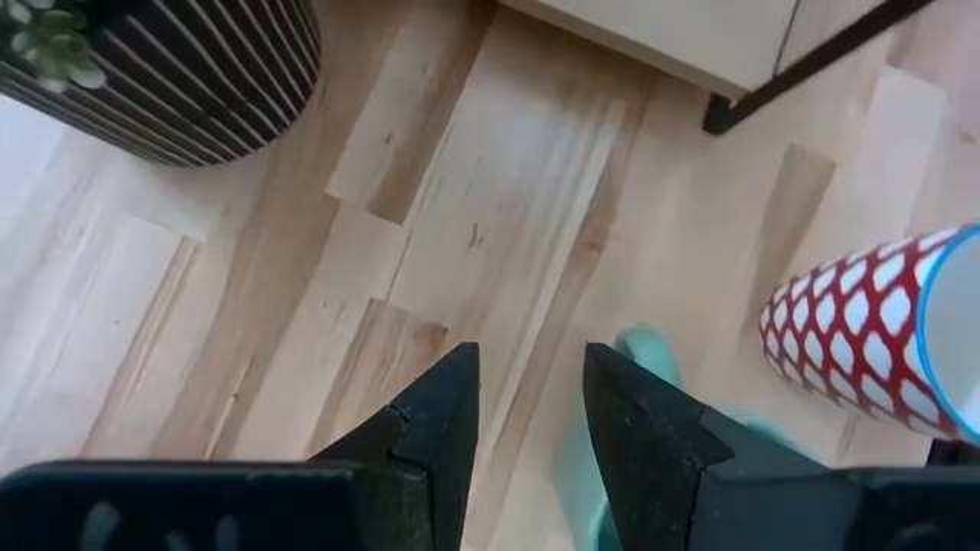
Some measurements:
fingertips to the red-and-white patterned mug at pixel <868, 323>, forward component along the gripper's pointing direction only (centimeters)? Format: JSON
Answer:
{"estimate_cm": 7.3}
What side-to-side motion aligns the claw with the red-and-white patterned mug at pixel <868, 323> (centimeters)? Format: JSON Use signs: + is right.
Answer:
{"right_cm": 13.2}
